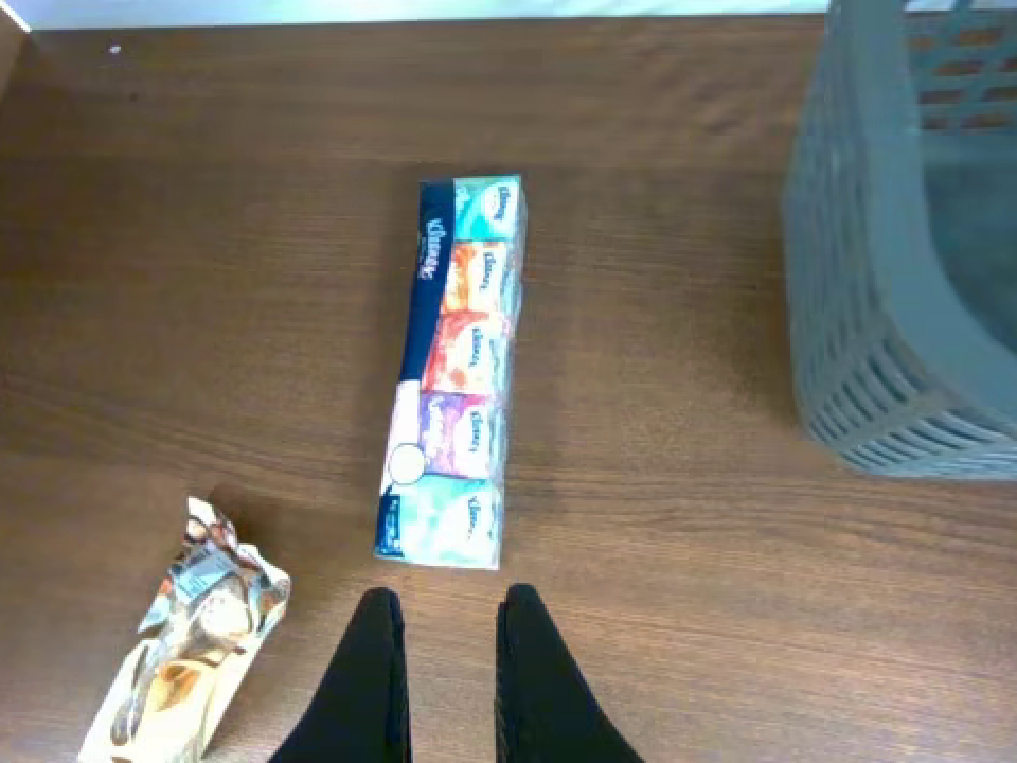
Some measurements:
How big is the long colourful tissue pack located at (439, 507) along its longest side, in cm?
About 26.5 centimeters.
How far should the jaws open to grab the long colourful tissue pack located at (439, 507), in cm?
My estimate is 7.1 centimeters.
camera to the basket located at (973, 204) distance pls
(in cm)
Estimated at 45.5 centimeters.
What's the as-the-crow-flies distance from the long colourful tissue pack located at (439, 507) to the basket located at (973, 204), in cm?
Around 40.6 centimeters.
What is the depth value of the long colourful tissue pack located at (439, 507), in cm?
It's roughly 42.3 centimeters from the lens.
